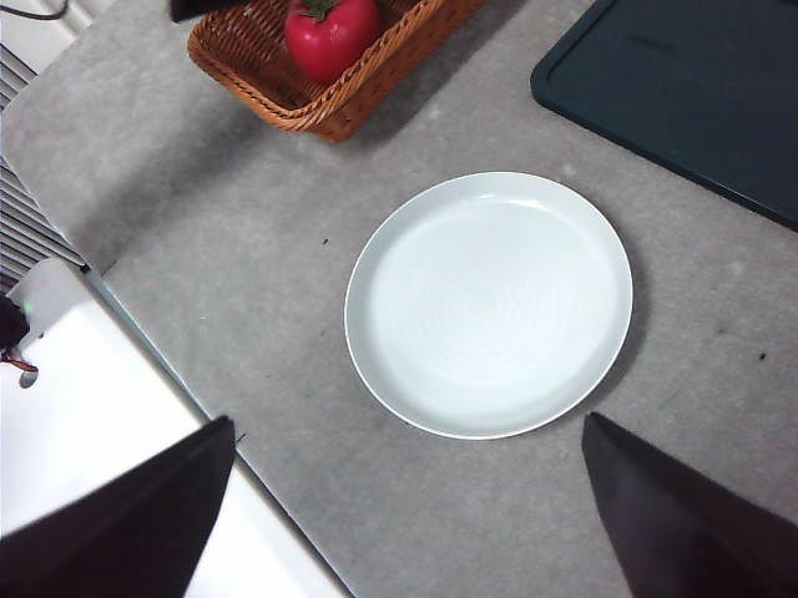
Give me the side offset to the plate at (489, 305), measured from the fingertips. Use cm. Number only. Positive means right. 5.3
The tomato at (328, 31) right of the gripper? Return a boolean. False
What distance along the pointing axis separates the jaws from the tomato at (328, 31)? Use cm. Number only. 39.3
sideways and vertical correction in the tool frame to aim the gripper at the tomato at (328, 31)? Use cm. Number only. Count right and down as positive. (-6.4, -10.7)
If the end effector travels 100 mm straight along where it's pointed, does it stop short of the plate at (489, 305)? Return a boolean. True
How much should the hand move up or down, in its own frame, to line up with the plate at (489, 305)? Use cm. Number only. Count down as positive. 6.8
